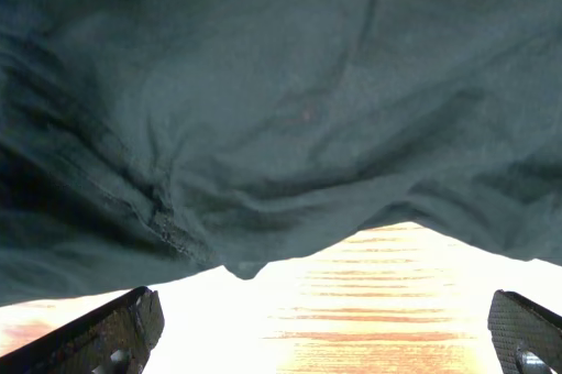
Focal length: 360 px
**Question:** Would you say the black garment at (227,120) is less than 30 centimeters from the gripper's fingertips?
**Answer:** Yes.

